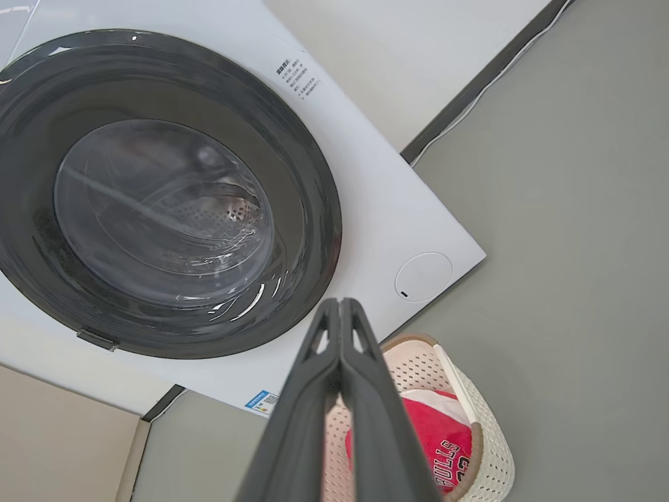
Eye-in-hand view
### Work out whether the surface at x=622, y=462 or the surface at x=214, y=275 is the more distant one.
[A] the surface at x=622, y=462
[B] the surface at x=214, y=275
[B]

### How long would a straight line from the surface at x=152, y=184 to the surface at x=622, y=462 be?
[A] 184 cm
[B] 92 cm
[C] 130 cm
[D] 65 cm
[D]

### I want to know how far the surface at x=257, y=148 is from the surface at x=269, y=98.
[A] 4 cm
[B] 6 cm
[B]

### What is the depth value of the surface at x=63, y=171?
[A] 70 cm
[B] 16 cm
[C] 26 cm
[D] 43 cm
[D]

